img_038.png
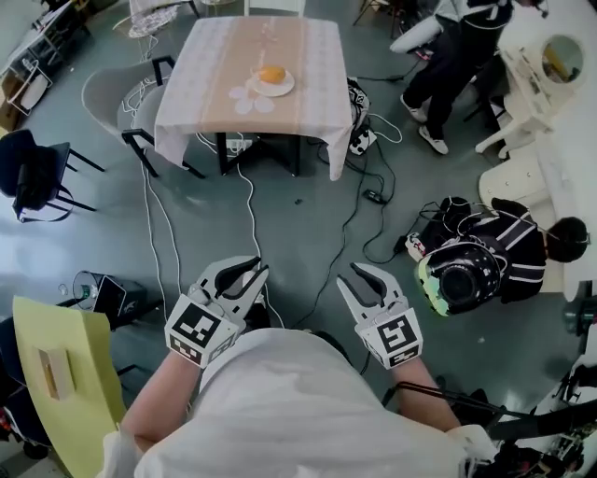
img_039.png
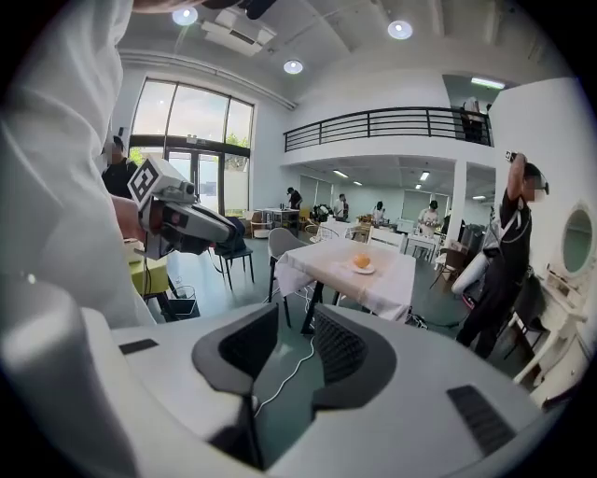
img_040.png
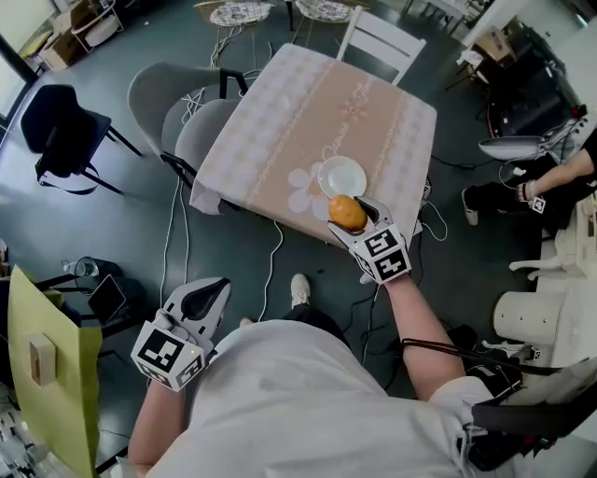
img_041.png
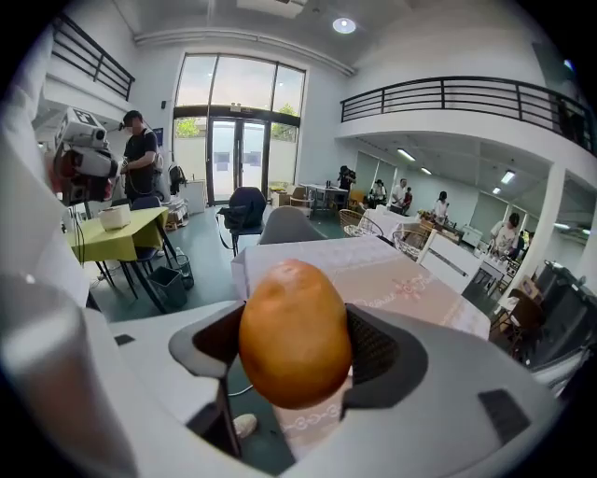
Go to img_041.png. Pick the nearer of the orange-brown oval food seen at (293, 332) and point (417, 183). That would be the orange-brown oval food seen at (293, 332).
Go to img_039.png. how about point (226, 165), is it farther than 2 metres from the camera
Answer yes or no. Yes.
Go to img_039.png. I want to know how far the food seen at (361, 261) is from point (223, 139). 4.78 metres
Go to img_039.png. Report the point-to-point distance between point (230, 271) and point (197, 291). I get 0.60 metres.
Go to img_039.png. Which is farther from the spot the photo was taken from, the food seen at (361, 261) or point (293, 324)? Point (293, 324), it's more distant.
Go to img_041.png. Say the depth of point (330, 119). It's about 3.58 metres away.
